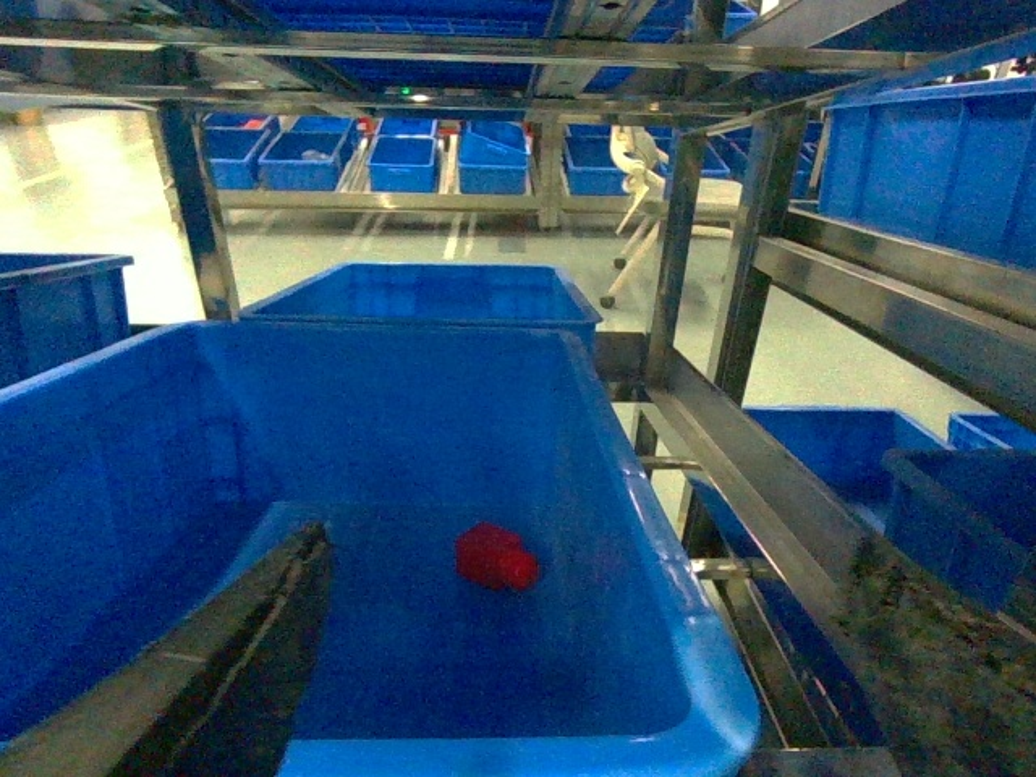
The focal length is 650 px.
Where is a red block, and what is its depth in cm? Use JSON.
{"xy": [494, 556], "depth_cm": 46.2}
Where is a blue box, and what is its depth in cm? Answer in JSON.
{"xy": [714, 682], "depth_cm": 16.3}
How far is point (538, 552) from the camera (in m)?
0.505
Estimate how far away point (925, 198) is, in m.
0.758
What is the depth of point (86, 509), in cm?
39.4
